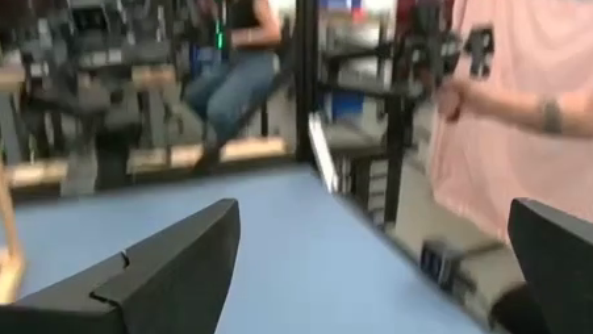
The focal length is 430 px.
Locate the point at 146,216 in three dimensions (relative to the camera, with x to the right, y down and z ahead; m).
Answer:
(-0.229, 0.075, 0.685)

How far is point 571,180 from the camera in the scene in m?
1.525

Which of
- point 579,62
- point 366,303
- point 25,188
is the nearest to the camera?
point 366,303

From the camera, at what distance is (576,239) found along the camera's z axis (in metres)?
0.077

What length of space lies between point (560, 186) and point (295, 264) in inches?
56.67

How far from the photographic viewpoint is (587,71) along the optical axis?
1.333 m

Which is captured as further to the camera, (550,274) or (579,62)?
(579,62)

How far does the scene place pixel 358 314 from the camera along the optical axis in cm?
47.6

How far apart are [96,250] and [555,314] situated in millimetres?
602

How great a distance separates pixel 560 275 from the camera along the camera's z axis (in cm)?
8.3

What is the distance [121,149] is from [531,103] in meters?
0.701

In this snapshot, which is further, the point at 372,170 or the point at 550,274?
the point at 372,170

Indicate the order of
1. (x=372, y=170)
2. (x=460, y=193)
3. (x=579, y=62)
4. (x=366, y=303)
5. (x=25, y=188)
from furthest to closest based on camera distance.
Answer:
(x=460, y=193) > (x=579, y=62) > (x=372, y=170) > (x=25, y=188) > (x=366, y=303)

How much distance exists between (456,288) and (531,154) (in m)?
1.435

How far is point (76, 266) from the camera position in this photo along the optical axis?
56.1cm

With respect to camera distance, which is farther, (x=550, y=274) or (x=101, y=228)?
(x=101, y=228)

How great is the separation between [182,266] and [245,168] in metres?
0.795

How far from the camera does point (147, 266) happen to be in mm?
73

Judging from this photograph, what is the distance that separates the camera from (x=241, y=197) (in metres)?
0.746

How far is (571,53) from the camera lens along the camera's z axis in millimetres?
1375

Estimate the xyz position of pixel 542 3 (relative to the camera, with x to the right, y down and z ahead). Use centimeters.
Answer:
(91.1, -60.6, 146.3)

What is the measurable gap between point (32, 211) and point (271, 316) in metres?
0.449

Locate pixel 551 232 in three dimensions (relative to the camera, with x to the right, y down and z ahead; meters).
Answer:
(0.053, 0.014, 0.085)
